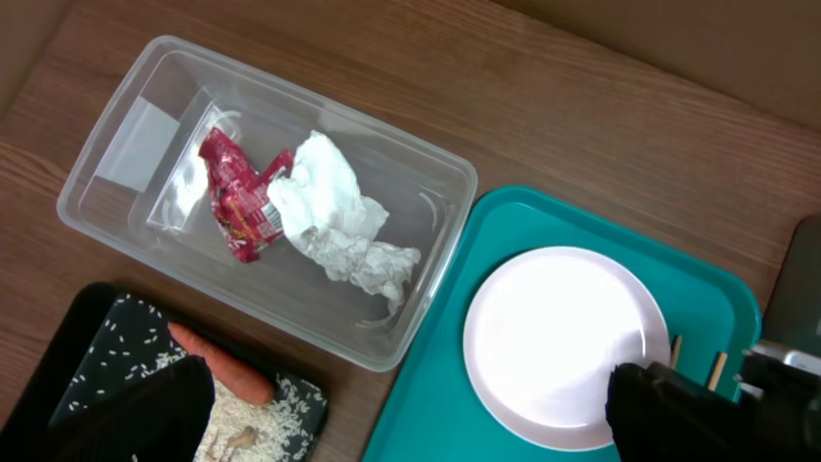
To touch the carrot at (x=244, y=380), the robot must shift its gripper 0.16 m to the left, 0.23 m down and 0.22 m forward.
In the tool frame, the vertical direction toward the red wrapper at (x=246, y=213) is down.
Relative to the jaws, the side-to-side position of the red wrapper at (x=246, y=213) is 0.16 m to the left.
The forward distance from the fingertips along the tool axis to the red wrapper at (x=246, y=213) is 0.30 m.
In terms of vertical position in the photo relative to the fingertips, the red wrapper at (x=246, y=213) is further up.
